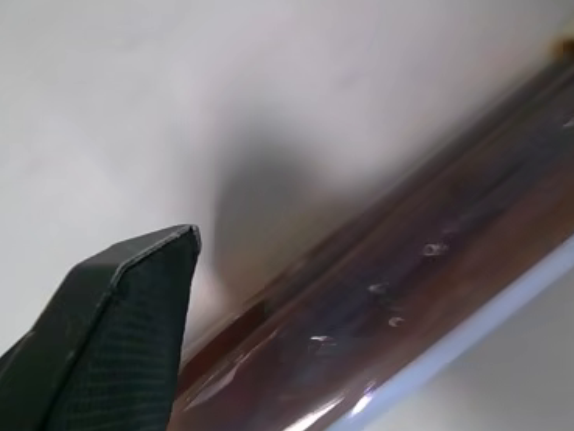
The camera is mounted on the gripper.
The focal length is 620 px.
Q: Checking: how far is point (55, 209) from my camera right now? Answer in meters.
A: 0.116 m
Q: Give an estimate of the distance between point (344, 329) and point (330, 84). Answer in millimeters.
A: 46 mm
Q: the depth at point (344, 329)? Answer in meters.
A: 0.092 m
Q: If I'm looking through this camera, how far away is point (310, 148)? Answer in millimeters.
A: 113 mm
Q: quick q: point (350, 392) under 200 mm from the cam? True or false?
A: True
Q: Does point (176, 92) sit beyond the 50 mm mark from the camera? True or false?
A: True
